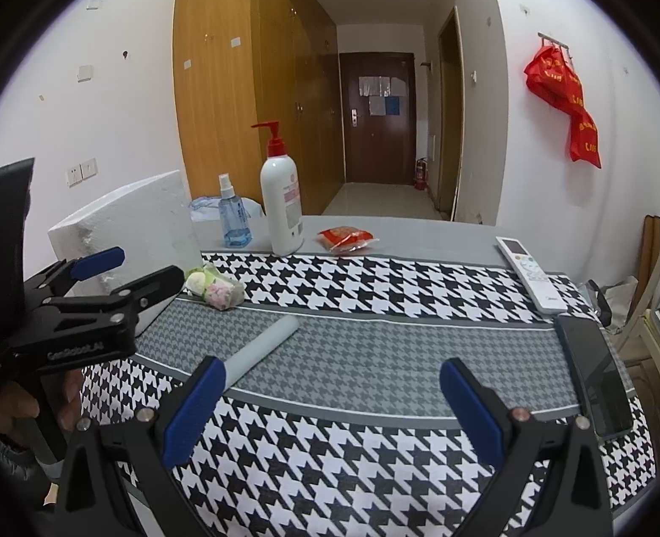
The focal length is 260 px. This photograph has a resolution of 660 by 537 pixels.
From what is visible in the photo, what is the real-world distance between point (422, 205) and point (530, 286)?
2.810 m

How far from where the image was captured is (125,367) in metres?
0.210

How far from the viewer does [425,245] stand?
0.393 meters

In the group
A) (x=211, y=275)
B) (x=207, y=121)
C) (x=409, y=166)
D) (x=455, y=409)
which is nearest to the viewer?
(x=455, y=409)

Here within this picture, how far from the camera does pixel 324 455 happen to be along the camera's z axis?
0.146 metres

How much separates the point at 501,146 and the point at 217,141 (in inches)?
61.22

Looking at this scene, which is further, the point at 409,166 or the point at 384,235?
the point at 409,166

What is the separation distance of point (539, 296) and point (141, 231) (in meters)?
0.489

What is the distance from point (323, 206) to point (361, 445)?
8.742 ft

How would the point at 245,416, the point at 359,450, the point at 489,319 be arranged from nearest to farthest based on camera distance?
the point at 359,450
the point at 245,416
the point at 489,319

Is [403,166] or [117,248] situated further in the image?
[403,166]

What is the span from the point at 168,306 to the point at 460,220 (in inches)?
77.09

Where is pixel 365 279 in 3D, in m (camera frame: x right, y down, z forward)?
(0.045, 0.014, 0.326)

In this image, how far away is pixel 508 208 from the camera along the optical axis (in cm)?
106.4

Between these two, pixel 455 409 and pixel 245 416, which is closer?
pixel 455 409

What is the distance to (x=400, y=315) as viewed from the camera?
0.264 m

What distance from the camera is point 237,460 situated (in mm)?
140

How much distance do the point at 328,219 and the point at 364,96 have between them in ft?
11.489

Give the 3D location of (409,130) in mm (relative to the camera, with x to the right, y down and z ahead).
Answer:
(1113, -1978, 3193)

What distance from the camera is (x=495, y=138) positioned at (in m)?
1.034

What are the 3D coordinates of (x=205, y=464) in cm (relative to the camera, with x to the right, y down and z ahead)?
(-9.3, 14.2, 13.4)

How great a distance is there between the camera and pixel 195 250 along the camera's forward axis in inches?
13.89

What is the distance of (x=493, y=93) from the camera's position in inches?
36.97
